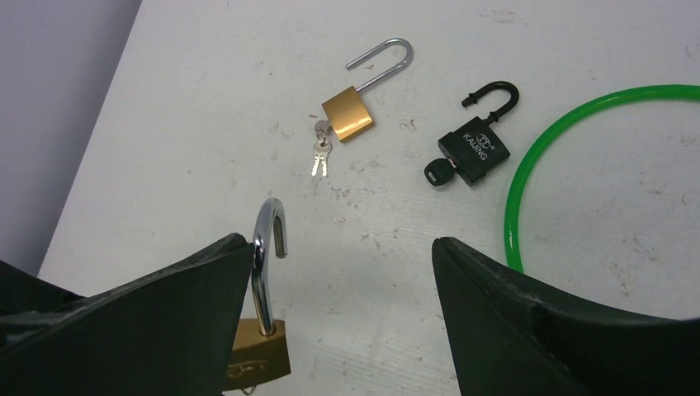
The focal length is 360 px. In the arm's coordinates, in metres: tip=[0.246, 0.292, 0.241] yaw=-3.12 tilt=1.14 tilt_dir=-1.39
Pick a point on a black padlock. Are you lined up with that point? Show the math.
Black padlock: pixel (473, 153)
Where the gripper would land if lowered vertically: (421, 267)
Gap right in the image ~ 0.059 m
Gap up in the image ~ 0.108 m
Image right, in the arm's axes = (cos(yaw), sin(yaw)) = (cos(-3.12), sin(-3.12)) = (-1.000, -0.022)
Image up, in the arm's axes = (-sin(yaw), cos(yaw)) = (0.022, -1.000)
Move = gap right * image right + gap up * image up = 0.059 * (-1.000, -0.022) + 0.108 * (0.022, -1.000) = (-0.057, -0.109) m
Goal = tip + move = (0.246, 0.292) + (-0.057, -0.109) = (0.189, 0.183) m
Distance to move = sqrt((-0.057)**2 + (-0.109)**2) = 0.123 m
Lined up (within 0.02 m)? 0.123 >= 0.02, so no
